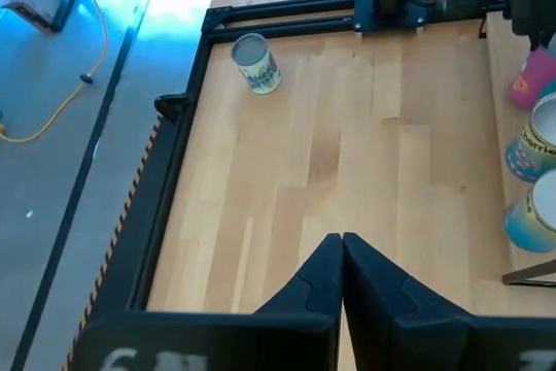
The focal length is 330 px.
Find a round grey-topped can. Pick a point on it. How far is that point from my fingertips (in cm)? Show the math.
Where the fingertips would meet: at (338, 246), depth ~ 11.0 cm
Round grey-topped can: at (253, 58), depth ~ 55.0 cm
Forward = object depth - fingertip depth = 55.0 - 11.0 = 44.0 cm
Right of the fingertips ~ -9.9 cm
Down from the fingertips ~ -23.5 cm
Distance = sqrt(forward**2 + right**2 + down**2) = sqrt(44.0**2 + (-9.9)**2 + (-23.5)**2) = 50.9 cm
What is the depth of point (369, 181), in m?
0.51
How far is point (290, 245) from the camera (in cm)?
50.7
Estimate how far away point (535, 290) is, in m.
0.41
